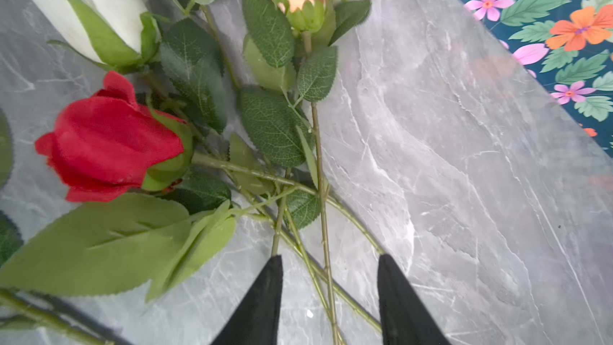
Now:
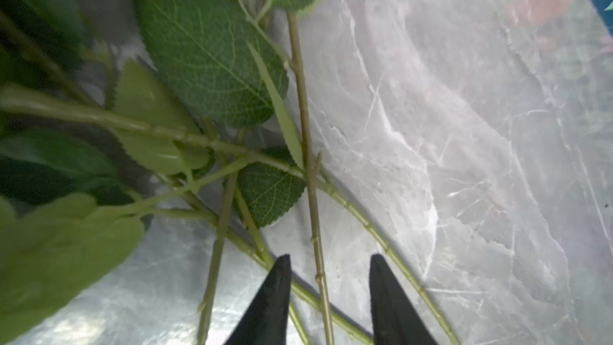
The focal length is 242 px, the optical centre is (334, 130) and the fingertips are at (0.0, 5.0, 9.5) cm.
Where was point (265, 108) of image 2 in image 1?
[302, 155]
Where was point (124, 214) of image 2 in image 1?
[229, 215]
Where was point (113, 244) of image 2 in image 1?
[221, 234]
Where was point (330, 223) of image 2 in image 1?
[338, 231]
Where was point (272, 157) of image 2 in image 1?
[307, 186]
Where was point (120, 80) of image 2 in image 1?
[230, 144]
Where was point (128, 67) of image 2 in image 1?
[231, 136]
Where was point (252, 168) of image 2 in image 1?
[294, 192]
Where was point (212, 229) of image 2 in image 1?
[271, 229]
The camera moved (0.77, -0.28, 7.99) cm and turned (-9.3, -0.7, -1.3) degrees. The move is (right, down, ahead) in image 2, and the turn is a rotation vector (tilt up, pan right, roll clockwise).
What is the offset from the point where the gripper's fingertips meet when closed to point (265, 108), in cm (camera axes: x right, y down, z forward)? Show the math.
In image 1: (302, 155)
Lens distortion: small
Without the rotation = (302, 155) rotated by (9.3, 0.7, 1.3) degrees = (305, 115)
Shift in x = 305 - 265 = 40 px
Pixels from centre = 305 - 334 = -29 px
Depth = (focal length · move right - pixels from centre · move ahead) / shift = (242 · 0.77 - (-29) · 7.99) / 40 = (186.34 - (-231.71)) / 40 = 418.05 / 40 = 10.5 cm
Right of the camera = (x - centre x) · depth / focal length = (265 - 334) · 10.5 / 242 = -3.0 cm
Down from the camera = (y - centre y) · depth / focal length = (108 - 130) · 10.5 / 242 = -1.0 cm
Offset = (right, down, depth) - fingertips = (-3.0, -1.0, 10.5) - (0.0, 5.0, 9.5) = (-3.0, -6.0, 1.0) cm
Between the fingers? no
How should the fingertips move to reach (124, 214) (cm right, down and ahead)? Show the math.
In image 1: (229, 215)
Lens distortion: small
Without the rotation = (229, 215) rotated by (9.3, 0.7, 1.3) degrees = (235, 170)
Shift in x = 235 - 124 = 111 px
Pixels from centre = 235 - 334 = -99 px
Depth = (focal length · move right - pixels from centre · move ahead) / shift = (242 · 0.77 - (-99) · 7.99) / 111 = (186.34 - (-791.01)) / 111 = 977.35 / 111 = 8.8 cm
Right of the camera ≈ -7.7 cm
Down from the camera ≈ 2.9 cm
Offset = (right, down, depth) - fingertips = (-7.7, 2.9, 8.8) - (0.0, 5.0, 9.5) = (-7.7, -2.1, -0.7) cm
Between the fingers? no
